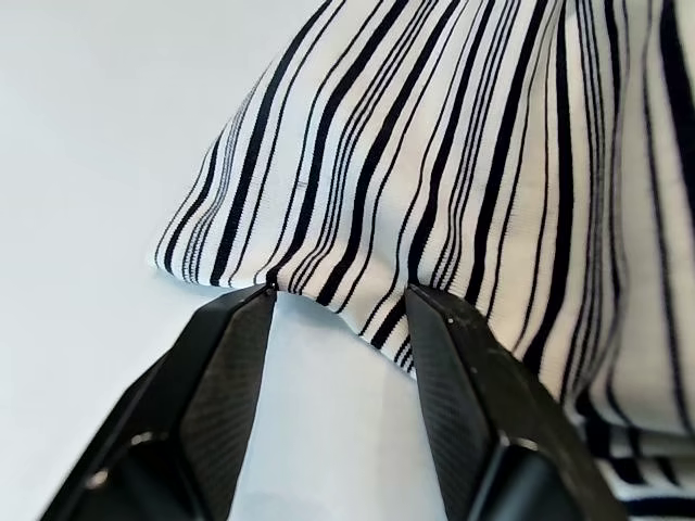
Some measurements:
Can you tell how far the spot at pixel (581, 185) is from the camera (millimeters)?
95
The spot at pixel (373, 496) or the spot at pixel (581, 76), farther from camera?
spot at pixel (581, 76)
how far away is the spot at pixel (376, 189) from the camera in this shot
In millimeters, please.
104
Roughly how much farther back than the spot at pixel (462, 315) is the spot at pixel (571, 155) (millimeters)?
29
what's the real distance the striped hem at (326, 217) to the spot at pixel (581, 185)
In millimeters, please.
76
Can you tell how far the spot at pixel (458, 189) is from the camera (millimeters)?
101
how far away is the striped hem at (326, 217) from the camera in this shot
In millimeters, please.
107
